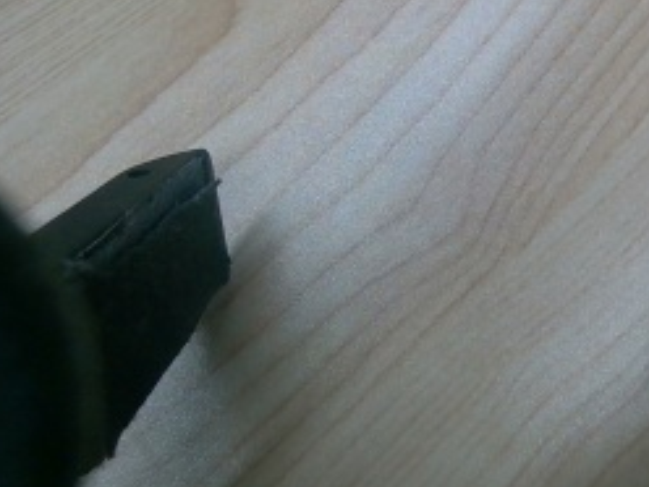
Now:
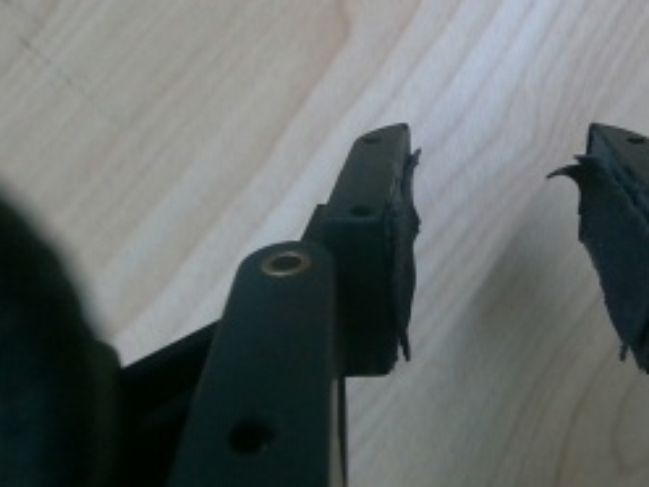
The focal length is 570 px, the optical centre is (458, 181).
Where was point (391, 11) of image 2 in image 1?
[299, 7]
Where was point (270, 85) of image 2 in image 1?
[104, 71]
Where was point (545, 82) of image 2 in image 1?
[489, 144]
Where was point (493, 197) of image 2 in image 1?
[392, 294]
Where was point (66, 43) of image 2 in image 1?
out of view
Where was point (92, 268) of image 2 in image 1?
out of view
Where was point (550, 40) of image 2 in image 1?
[504, 90]
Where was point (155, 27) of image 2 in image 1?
out of view
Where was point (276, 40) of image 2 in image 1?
[127, 11]
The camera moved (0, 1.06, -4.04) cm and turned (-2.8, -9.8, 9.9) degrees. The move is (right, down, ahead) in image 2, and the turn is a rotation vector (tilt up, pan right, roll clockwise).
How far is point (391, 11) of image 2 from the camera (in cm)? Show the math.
Match in image 1: (299, 7)
Lens distortion: small
With the camera's turn undone = (299, 7) rotated by (2.8, 9.8, -9.9) degrees = (369, 4)
Shift in x = 369 - 391 = -22 px
Pixels from centre = 369 - 458 = -89 px
Depth = (focal length * move right - pixels from centre * move ahead) / shift = (570 * 0 - (-89) * (-4.04)) / (-22) = (0 - 359.56) / (-22) = -359.56 / (-22) = 16.3 cm
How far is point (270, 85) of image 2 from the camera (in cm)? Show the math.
Match in image 1: (104, 71)
Lens distortion: small
With the camera's turn undone = (104, 71) rotated by (2.8, 9.8, -9.9) degrees = (210, 103)
Shift in x = 210 - 270 = -60 px
Pixels from centre = 210 - 458 = -248 px
Depth = (focal length * move right - pixels from centre * move ahead) / shift = (570 * 0 - (-248) * (-4.04)) / (-60) = (0 - 1001.92) / (-60) = -1001.92 / (-60) = 16.7 cm
